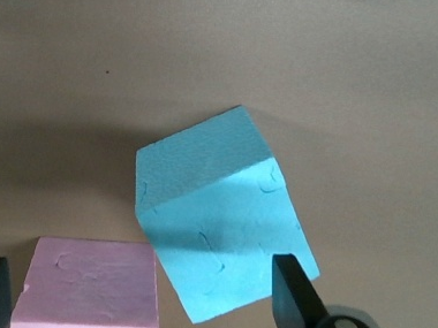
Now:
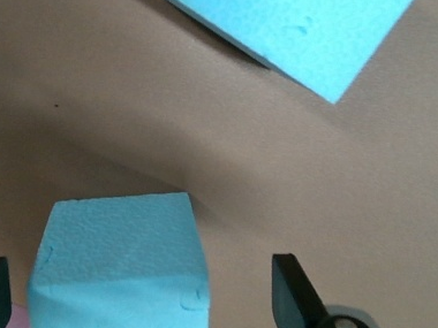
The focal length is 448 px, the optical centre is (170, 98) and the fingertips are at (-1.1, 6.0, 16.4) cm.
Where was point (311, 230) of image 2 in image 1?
[364, 100]
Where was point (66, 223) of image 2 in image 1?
[150, 162]
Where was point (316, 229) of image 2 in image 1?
[368, 98]
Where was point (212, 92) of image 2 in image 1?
[232, 12]
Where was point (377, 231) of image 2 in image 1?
[427, 81]
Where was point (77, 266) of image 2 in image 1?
[169, 188]
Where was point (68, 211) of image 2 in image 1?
[149, 153]
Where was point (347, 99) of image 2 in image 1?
out of view
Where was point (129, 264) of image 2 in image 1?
[209, 172]
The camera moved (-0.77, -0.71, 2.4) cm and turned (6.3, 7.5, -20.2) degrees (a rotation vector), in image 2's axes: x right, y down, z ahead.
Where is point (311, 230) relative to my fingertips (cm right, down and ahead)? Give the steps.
Same point in image 1: (364, 100)
Lens distortion: small
Corrected for the turn = (364, 100) rotated by (-6.3, -7.5, 20.2) degrees = (281, 202)
Disparity in x = 281 - 311 = -30 px
Pixels from centre = 281 - 170 = 111 px
Depth = (focal length * move right - pixels from centre * move ahead) / disparity = (448 * (-0.77) - 111 * 2.4) / (-30) = (-344.96 - 266.4) / (-30) = -611.36 / (-30) = 20.4 cm
Right of the camera = (x - centre x) * depth / focal length = (311 - 170) * 20.4 / 448 = 6.4 cm
Down from the camera = (y - centre y) * depth / focal length = (230 - 98) * 20.4 / 448 = 6.0 cm
Offset = (right, down, depth) - fingertips = (6.4, 6.0, 20.4) - (-1.1, 6.0, 16.4) = (7.5, 0.0, 4.0) cm
Between the fingers? no
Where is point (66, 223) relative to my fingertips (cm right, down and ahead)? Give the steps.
Same point in image 1: (150, 162)
Lens distortion: small
Corrected for the turn = (150, 162) rotated by (-6.3, -7.5, 20.2) degrees = (60, 192)
Disparity in y = 192 - 223 = -31 px
Pixels from centre = 192 - 98 = 94 px
Depth = (focal length * move down - pixels from centre * move ahead) / disparity = (448 * (-0.71) - 94 * 2.4) / (-31) = (-318.08 - 225.6) / (-31) = -543.68 / (-31) = 17.5 cm
Right of the camera = (x - centre x) * depth / focal length = (66 - 170) * 17.5 / 448 = -4.1 cm
Down from the camera = (y - centre y) * depth / focal length = (223 - 98) * 17.5 / 448 = 4.9 cm
Offset = (right, down, depth) - fingertips = (-4.1, 4.9, 17.5) - (-1.1, 6.0, 16.4) = (-3.0, -1.1, 1.1) cm
Between the fingers? maybe
